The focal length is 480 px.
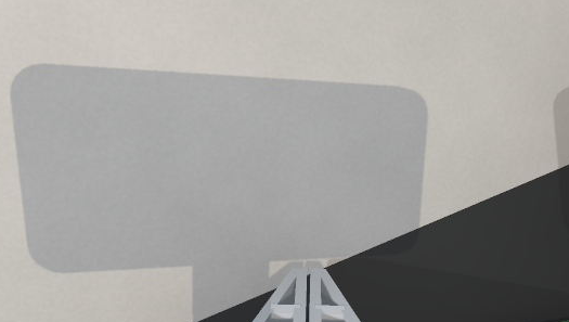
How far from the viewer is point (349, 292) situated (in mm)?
106

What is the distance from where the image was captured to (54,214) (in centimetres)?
8.8

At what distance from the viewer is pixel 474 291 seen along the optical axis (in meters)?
0.12

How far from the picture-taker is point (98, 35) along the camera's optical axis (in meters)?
0.08

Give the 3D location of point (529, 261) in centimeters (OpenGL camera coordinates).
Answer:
(6.3, -2.6, -11.8)

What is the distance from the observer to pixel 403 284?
0.359 feet

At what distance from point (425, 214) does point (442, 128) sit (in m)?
0.02

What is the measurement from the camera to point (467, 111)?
10.5 cm

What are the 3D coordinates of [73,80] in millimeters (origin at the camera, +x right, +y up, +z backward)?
(-35, 13, -85)

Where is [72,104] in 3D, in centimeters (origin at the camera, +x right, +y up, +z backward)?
(-3.6, 0.9, -8.6)

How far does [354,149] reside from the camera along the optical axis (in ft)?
0.33

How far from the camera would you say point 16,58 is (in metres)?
0.08

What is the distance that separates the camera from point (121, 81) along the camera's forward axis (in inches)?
3.42
